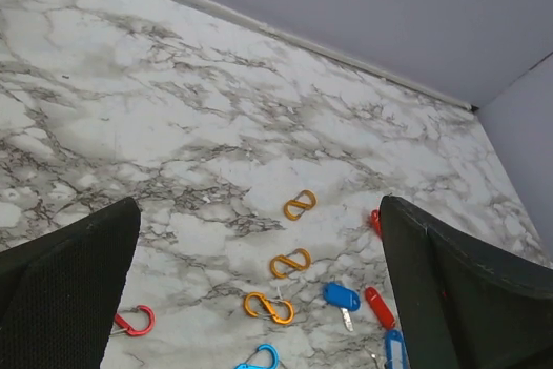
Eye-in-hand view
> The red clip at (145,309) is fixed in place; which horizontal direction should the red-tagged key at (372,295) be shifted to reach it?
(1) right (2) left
2
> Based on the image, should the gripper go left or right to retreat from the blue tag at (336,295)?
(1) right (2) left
2
